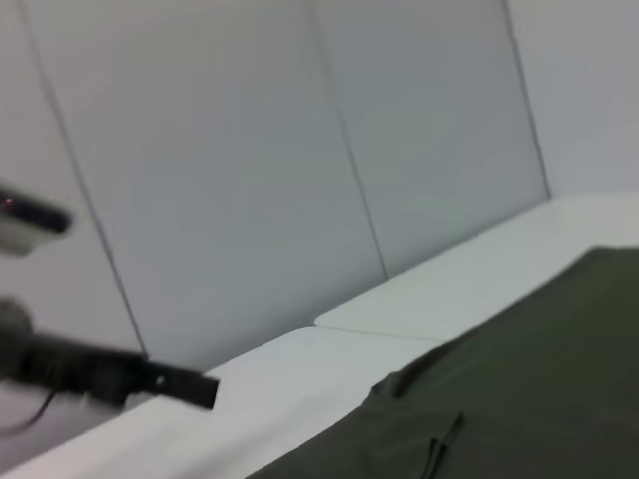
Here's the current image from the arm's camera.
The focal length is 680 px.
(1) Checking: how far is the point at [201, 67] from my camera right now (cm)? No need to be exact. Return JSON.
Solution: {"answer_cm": 94}
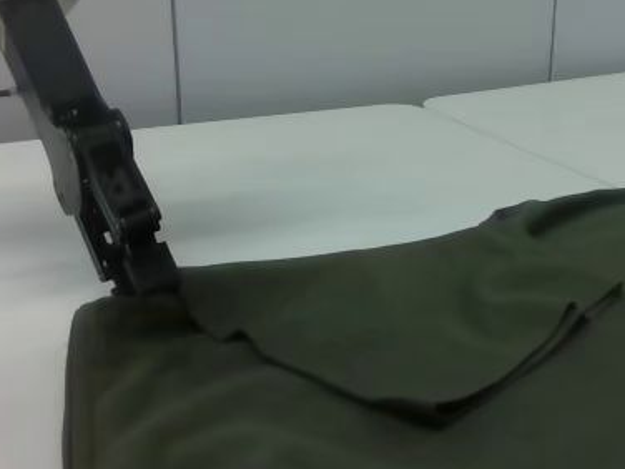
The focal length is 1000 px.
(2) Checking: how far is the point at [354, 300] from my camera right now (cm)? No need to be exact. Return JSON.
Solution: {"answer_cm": 51}
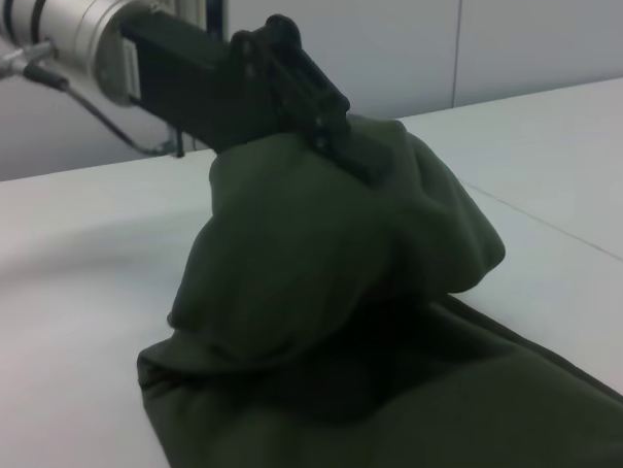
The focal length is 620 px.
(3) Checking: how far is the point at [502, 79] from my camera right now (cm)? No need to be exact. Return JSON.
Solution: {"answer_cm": 96}
